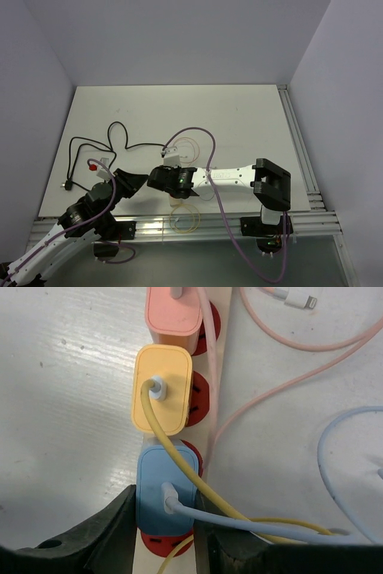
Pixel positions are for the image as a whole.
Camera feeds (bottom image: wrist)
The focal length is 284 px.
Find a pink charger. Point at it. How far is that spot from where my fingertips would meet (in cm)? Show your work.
Where the fingertips would meet: at (165, 494), depth ~ 14.9 cm
Pink charger: at (172, 308), depth ~ 13.1 cm
Forward = object depth - fingertip depth = 13.1 - 14.9 = -1.8 cm
Right of the fingertips ~ 0.3 cm
Down from the fingertips ~ -8.8 cm
Distance = sqrt(forward**2 + right**2 + down**2) = sqrt((-1.8)**2 + 0.3**2 + (-8.8)**2) = 9.0 cm
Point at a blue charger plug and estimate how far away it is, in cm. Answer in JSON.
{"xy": [165, 476], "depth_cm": 12.7}
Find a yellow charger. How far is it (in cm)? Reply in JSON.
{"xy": [176, 368], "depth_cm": 13.4}
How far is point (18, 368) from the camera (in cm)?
21.3
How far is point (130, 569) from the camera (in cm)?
13.1
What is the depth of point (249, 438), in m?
0.211
